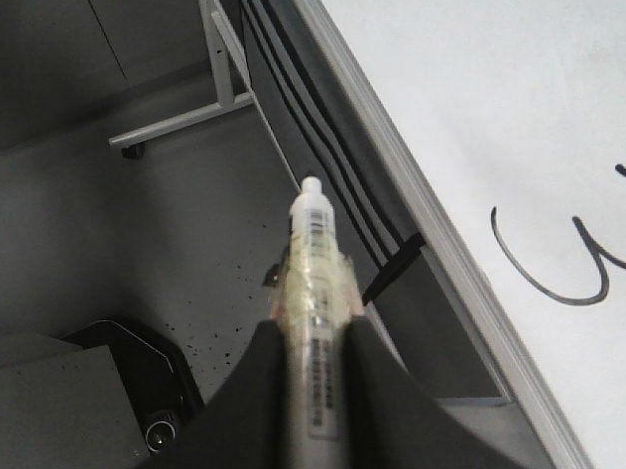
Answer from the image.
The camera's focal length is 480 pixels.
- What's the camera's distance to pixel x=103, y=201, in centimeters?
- Approx. 118.3 centimeters
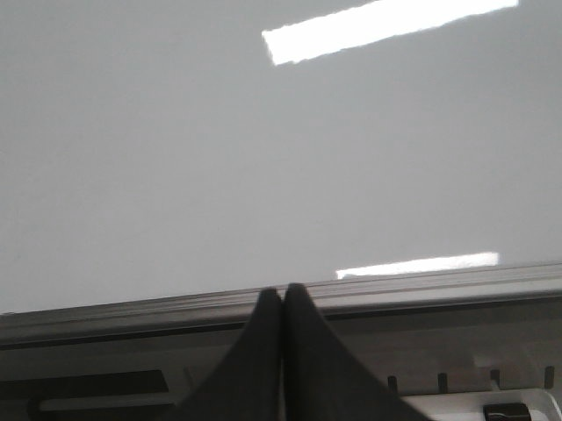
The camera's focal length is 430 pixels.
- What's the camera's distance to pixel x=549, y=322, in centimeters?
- Approx. 28.3 centimeters
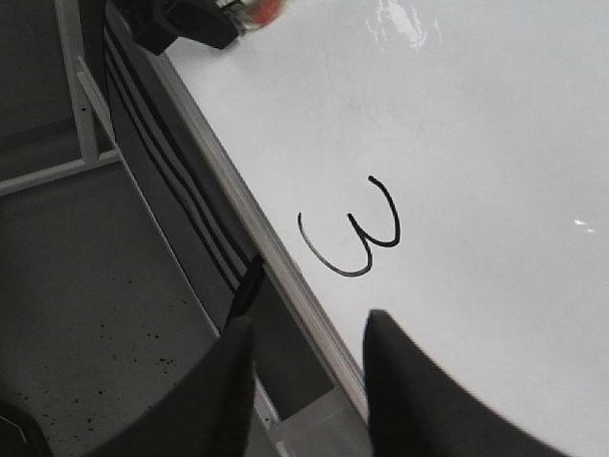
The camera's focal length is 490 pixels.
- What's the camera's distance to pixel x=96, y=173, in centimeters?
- Approx. 130.5 centimeters
